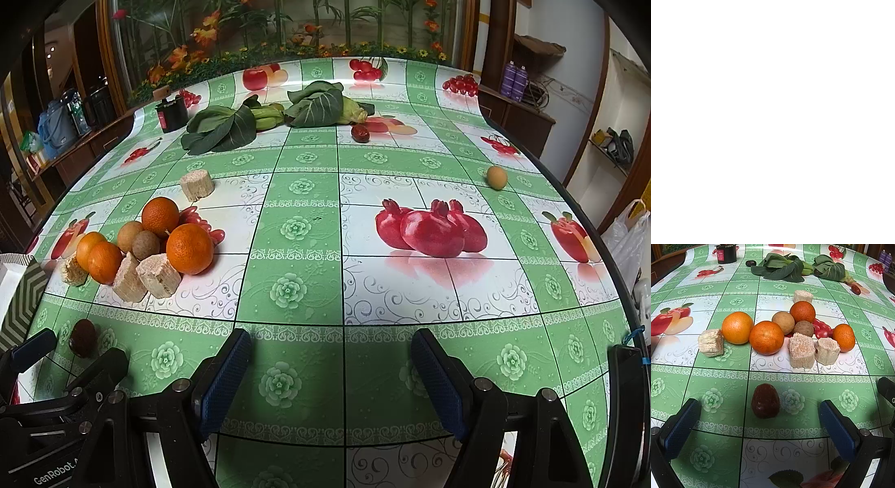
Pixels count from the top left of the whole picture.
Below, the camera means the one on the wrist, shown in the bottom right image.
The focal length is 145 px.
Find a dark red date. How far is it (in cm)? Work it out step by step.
Location: (765, 400)
Endpoints: (751, 401), (779, 401)
Span in pixels = 779 − 751 = 28 px
Physical span ≈ 2.2 cm
Depth = focal length × physical span / span in pixels = 145 × 2.2 / 28 = 11.4 cm
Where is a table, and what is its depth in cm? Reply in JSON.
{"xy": [719, 373], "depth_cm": 13.3}
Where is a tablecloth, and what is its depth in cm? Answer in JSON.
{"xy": [719, 392], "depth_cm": 12.2}
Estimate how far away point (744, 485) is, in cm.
7.6
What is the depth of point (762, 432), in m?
0.10
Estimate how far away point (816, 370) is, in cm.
13.5
